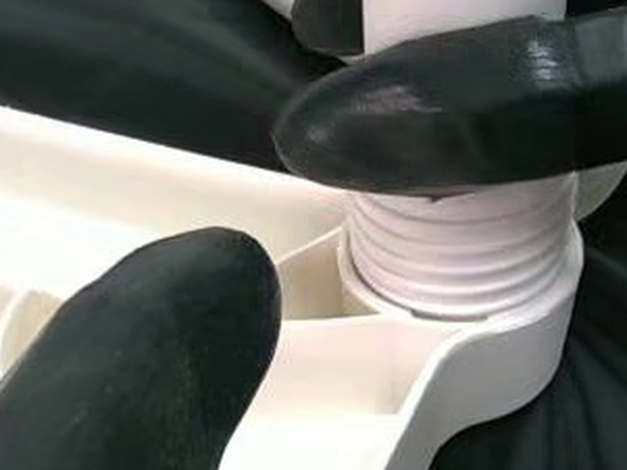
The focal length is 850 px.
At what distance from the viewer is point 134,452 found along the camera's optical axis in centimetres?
6.9

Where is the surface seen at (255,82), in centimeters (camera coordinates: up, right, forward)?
(5.3, -1.9, 29.7)

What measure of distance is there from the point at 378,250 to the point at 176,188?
6.2 cm

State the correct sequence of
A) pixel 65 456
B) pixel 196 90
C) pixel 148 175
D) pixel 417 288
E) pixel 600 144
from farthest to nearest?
pixel 196 90, pixel 148 175, pixel 417 288, pixel 600 144, pixel 65 456

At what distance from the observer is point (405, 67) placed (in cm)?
13.0

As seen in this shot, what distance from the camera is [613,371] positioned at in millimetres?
179

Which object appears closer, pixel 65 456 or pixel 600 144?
pixel 65 456

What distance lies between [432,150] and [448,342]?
0.137ft

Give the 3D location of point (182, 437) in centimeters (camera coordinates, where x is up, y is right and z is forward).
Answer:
(-1.7, -1.1, 7.6)

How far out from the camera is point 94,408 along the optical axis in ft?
0.221

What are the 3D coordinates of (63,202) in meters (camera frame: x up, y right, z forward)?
(0.008, -0.059, 0.216)

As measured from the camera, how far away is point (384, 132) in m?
0.132

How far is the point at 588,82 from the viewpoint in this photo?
0.120 metres

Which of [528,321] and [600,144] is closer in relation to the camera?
[600,144]

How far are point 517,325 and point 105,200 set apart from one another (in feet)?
0.346

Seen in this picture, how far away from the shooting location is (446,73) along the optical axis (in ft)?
0.416

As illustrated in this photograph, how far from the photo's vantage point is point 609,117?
0.122 meters

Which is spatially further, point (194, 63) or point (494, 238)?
point (194, 63)

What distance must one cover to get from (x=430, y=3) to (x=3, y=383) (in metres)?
0.090

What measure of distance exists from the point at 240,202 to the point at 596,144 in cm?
9.6

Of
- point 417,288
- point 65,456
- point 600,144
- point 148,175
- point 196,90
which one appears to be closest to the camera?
point 65,456

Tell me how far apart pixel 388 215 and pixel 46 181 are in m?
0.098

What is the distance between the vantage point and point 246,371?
0.305 ft
